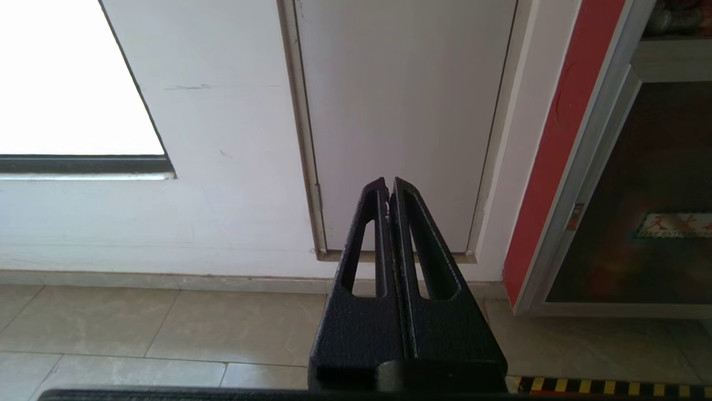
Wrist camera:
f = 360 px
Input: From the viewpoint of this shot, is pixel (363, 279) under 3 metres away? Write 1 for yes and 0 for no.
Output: 1
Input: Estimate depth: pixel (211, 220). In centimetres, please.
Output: That's 128.2 centimetres.
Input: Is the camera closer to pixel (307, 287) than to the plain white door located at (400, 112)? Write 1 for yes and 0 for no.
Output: 0
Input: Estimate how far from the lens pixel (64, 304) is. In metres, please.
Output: It's 1.509 metres away.
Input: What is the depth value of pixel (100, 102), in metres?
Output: 1.121 metres or so.
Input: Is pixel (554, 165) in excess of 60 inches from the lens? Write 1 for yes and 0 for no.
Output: 0
